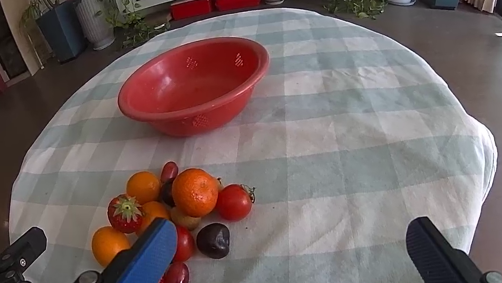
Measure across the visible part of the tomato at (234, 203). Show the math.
True size ≈ 3.2 cm
Edge pixels: (230, 220), (239, 184)
Apparent size = √((239 - 230)² + (220 - 184)²) = 37 px
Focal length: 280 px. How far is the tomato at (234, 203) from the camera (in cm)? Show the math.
Distance = focal length × true size / apparent size = 280 × 3.2 / 37 = 24.2 cm
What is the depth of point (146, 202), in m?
0.228
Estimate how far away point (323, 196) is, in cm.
24.9
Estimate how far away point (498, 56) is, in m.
1.337
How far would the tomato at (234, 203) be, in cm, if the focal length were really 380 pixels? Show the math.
Distance = focal length × true size / apparent size = 380 × 3.2 / 37 = 32.9 cm
